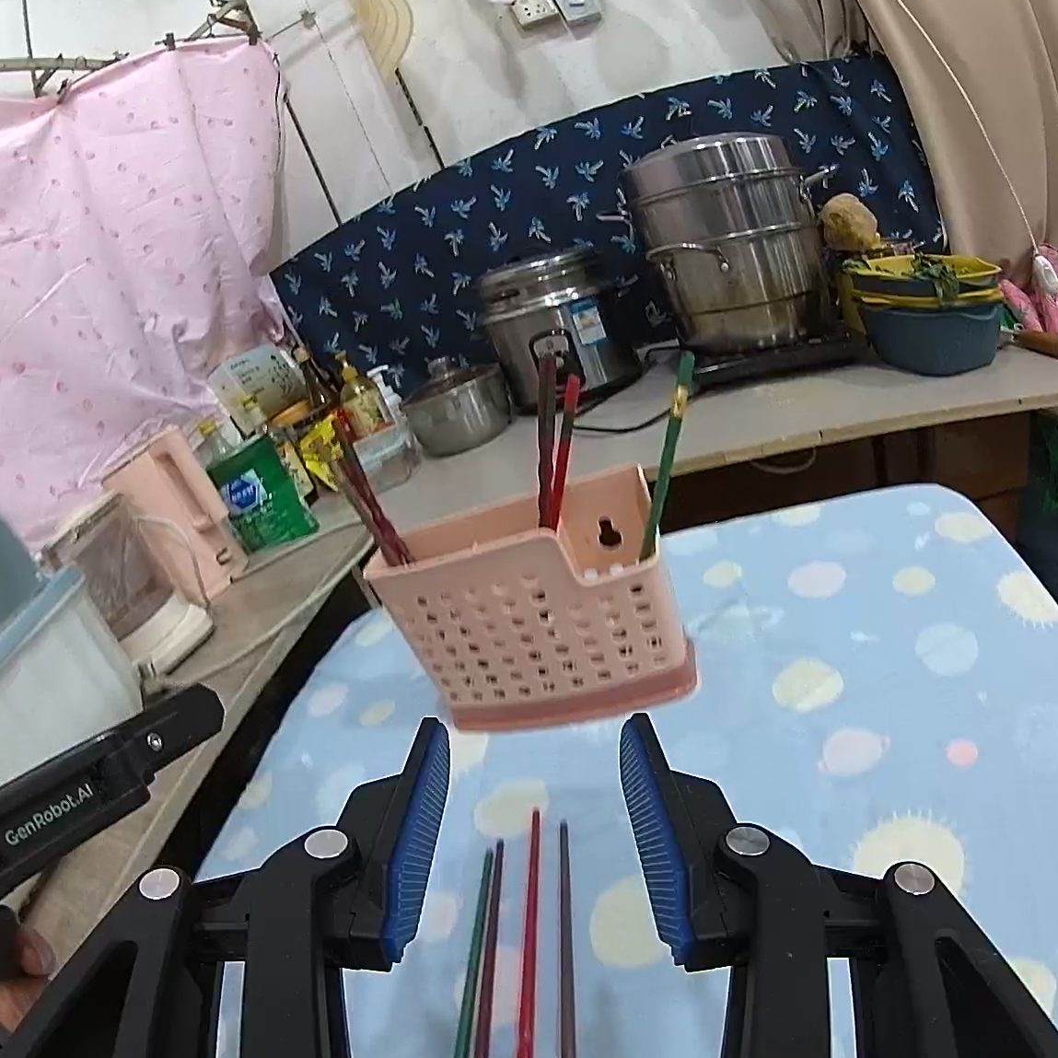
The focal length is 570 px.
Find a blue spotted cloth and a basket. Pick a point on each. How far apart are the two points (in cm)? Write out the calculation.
Blue spotted cloth: pixel (384, 288), depth ≈ 110.3 cm
Basket: pixel (532, 625), depth ≈ 35.3 cm
Offset in the image plane ≈ 76.8 cm
Depth offset = 110.3 − 35.3 = 75.0 cm
Distance = √(offset in the image plane² + depth offset²) = √(76.8² + 75.0²) = 107.3 cm
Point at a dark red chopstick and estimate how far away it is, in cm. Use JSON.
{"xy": [532, 875], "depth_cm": 29.6}
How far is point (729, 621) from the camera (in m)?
0.415
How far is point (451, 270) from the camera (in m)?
1.056
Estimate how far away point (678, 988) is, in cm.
21.4
